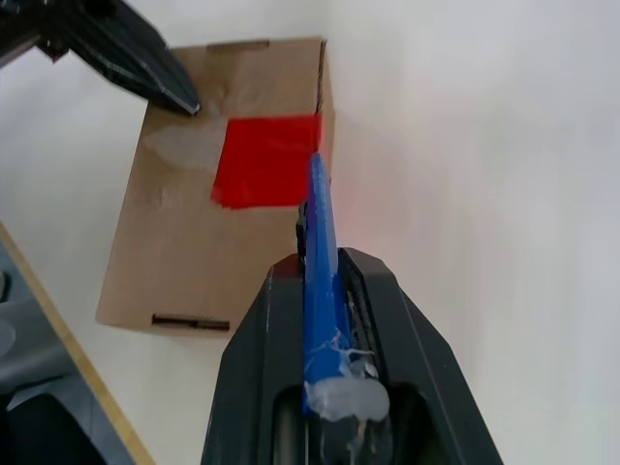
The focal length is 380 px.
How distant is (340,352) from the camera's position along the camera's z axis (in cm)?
6.0

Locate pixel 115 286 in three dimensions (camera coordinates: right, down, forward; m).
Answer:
(-0.079, 0.022, 0.157)

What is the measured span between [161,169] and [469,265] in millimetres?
160

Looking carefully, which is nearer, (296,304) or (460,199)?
(296,304)

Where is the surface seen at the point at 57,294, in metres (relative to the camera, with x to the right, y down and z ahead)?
(-0.159, 0.040, 0.242)

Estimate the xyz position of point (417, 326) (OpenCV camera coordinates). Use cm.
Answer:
(2.0, 1.6, 6.6)

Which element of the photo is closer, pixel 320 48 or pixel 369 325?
pixel 369 325

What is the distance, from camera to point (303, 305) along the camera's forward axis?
0.07 metres

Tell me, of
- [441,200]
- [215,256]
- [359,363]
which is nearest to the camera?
[359,363]

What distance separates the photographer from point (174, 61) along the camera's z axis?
0.18 metres

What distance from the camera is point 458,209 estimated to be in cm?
20.7

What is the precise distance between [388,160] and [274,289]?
0.566 ft

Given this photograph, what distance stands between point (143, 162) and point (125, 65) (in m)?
0.04

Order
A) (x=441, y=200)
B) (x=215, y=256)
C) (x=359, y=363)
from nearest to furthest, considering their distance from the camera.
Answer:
(x=359, y=363) < (x=215, y=256) < (x=441, y=200)

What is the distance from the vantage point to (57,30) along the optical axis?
168 mm

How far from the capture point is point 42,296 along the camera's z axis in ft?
0.75

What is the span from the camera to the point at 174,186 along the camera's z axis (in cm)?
16.9

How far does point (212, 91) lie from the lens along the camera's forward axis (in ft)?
0.60

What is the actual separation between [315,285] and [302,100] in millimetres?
123

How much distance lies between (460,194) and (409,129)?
0.05 meters

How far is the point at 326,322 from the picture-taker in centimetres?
6.3

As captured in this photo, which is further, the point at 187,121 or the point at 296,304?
the point at 187,121
